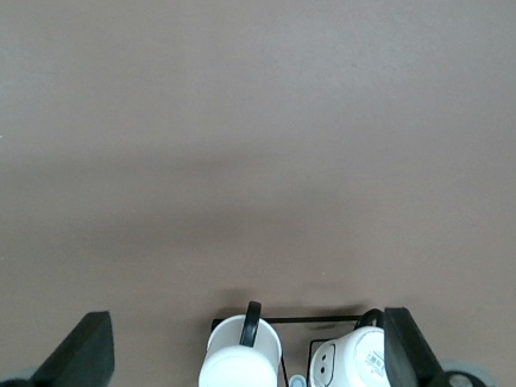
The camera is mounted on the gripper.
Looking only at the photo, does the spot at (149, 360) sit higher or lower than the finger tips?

In the photo, the spot at (149, 360) appears lower than the finger tips.

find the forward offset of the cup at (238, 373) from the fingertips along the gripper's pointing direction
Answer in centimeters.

About 31.7 centimeters.

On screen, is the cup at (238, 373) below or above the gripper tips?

The cup at (238, 373) appears below the gripper tips in the image.

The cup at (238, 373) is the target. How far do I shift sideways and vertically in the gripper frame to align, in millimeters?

Go 32 millimeters to the left and 225 millimeters down.

